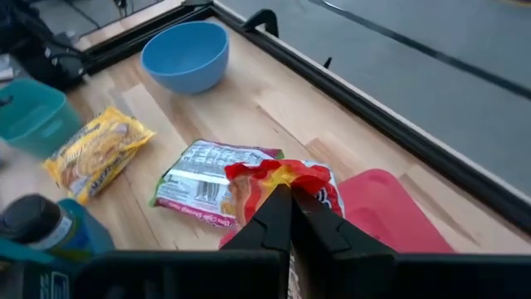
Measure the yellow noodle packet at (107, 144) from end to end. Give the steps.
Real size ≈ 13.2 cm
Endpoints: (62, 185), (134, 120)
Size in pixels = √((134 − 62)² + (185 − 120)²) = 97 px
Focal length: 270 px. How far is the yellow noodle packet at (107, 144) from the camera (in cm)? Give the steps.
Depth = focal length × real size ÷ size in pixels = 270 × 13.2 ÷ 97 = 36.7 cm
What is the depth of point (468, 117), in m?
1.444
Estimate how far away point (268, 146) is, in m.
0.396
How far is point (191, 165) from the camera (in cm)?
34.1
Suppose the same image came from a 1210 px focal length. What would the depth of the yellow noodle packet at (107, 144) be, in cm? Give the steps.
Depth = focal length × real size ÷ size in pixels = 1210 × 13.2 ÷ 97 = 164.7 cm
